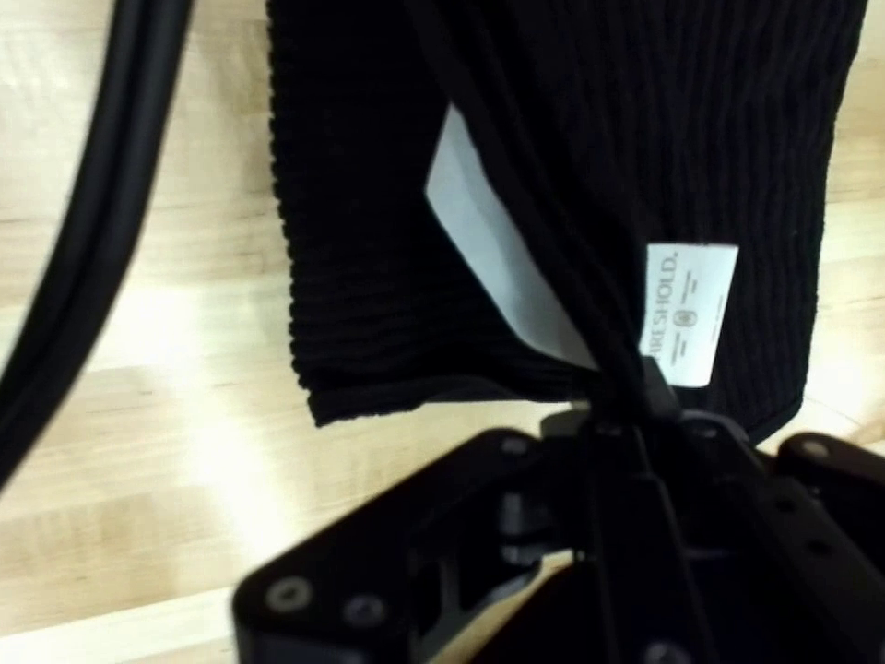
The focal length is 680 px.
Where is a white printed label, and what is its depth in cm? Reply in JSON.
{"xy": [689, 268], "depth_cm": 17.3}
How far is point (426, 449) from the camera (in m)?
0.279
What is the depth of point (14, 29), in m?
0.187
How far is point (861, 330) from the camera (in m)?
0.316
